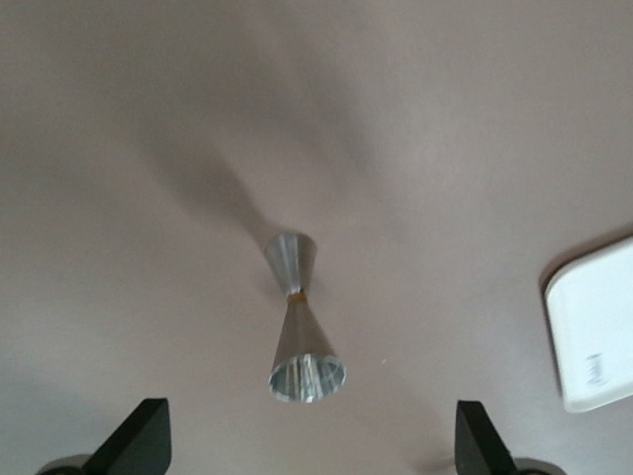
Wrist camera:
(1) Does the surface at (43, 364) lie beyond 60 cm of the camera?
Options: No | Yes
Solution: No
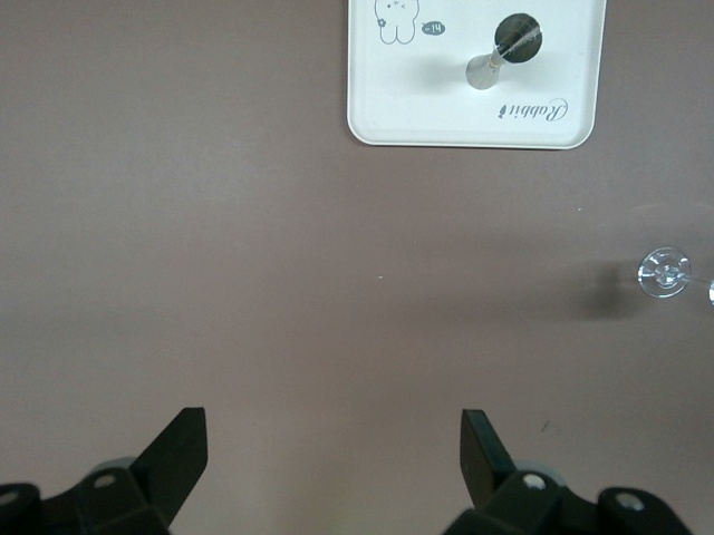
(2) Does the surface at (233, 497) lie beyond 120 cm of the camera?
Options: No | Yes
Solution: No
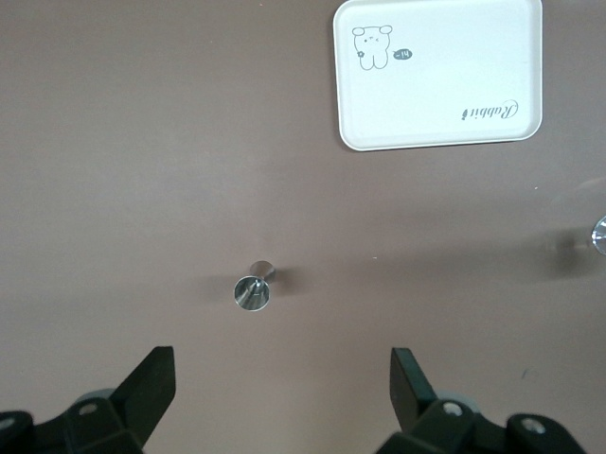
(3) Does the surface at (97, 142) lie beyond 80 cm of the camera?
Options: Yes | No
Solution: No
